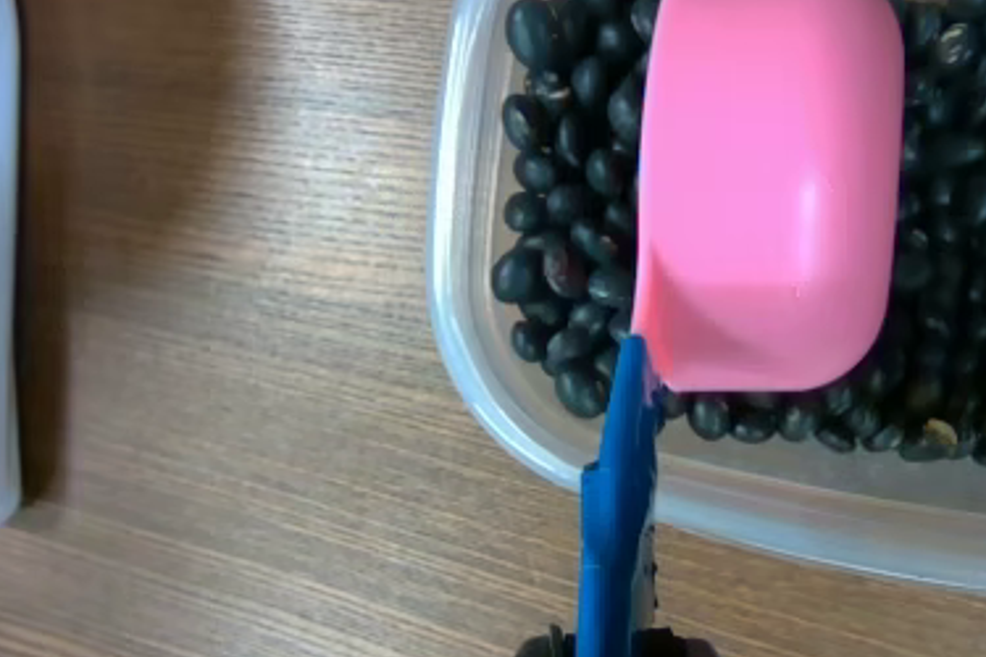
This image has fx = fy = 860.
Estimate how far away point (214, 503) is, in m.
0.26
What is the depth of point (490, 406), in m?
0.15
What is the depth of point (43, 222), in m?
0.27
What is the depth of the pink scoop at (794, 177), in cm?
12.5
